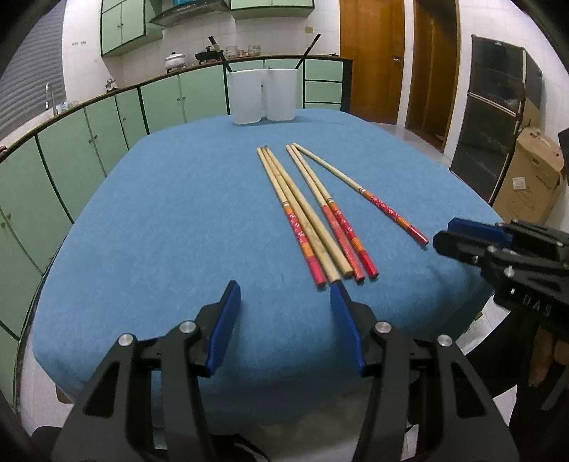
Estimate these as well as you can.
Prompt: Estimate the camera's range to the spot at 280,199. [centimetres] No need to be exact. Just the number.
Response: 20

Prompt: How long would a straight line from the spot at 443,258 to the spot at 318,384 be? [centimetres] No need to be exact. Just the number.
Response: 14

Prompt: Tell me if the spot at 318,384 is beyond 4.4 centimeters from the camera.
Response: Yep

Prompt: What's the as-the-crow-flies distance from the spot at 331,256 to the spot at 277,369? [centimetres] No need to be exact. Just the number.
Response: 8

